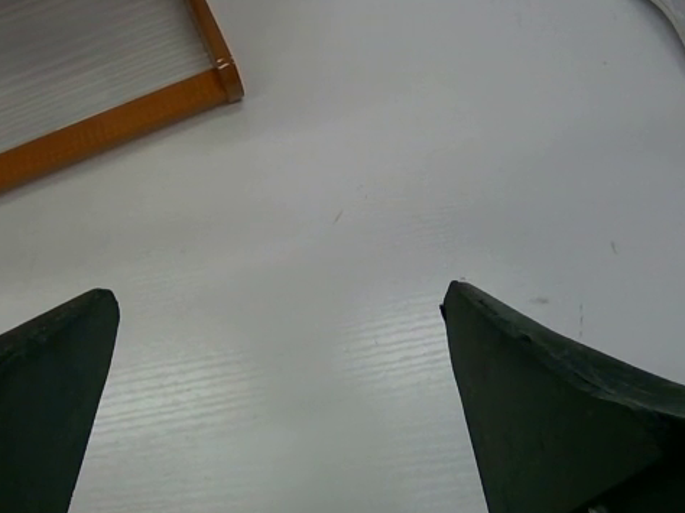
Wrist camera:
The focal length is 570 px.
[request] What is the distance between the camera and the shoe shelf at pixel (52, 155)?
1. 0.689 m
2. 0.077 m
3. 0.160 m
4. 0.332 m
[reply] 4
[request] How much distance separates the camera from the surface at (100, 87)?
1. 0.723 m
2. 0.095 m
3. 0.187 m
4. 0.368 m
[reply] 4
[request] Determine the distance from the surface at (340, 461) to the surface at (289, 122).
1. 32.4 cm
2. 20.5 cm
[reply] 2
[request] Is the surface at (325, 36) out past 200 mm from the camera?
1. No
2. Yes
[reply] 2
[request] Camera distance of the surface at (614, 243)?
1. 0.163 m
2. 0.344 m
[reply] 2
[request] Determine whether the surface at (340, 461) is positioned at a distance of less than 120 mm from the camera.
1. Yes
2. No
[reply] 2
